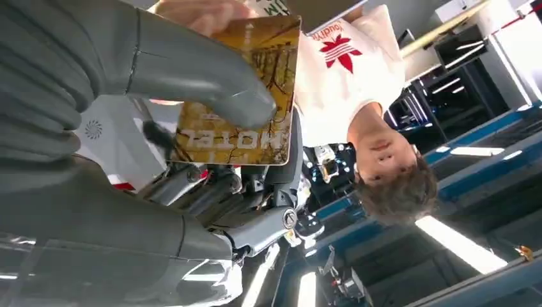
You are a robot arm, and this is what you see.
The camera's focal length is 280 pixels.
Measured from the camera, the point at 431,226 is 3.05 meters away.
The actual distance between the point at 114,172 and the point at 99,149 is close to 0.14 meters.
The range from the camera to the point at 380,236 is 3.93 meters.
